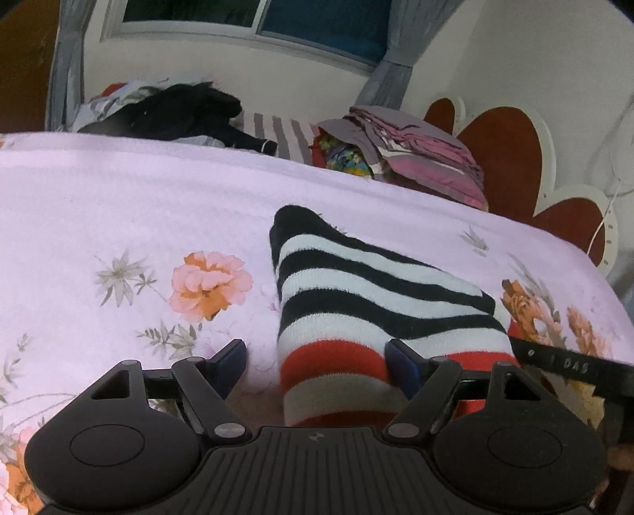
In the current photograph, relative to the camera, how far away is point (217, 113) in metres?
0.973

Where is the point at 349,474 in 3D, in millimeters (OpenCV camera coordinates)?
(6, 39, 48)

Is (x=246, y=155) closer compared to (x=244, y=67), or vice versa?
(x=246, y=155)

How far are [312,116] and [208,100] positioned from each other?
77.8 centimetres

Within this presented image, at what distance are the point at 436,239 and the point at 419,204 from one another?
0.076 m

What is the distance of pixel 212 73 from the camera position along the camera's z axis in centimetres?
126.0

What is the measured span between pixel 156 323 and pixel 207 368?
0.082m

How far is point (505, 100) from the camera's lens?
101.4 centimetres

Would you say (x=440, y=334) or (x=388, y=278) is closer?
(x=440, y=334)

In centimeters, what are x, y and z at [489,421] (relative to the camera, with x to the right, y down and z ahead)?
(4.2, 3.6, 5.7)

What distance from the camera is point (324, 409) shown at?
0.104 metres

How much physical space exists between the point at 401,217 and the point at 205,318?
0.856 feet

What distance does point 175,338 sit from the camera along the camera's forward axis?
16.1 centimetres

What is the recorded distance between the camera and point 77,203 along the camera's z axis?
197 millimetres

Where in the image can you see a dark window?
[258,15]

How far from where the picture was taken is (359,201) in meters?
0.337

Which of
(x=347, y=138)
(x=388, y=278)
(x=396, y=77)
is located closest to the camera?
(x=388, y=278)

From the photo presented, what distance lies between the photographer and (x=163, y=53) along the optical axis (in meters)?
1.098
